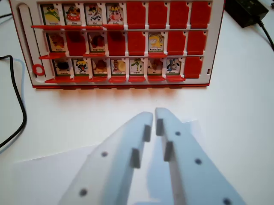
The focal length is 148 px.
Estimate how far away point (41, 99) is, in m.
0.26
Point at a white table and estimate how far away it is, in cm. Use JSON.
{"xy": [240, 106], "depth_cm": 25.5}
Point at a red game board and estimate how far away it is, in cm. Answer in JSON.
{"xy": [116, 42], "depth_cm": 23.1}
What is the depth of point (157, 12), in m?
0.21
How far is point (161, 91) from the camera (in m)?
0.27
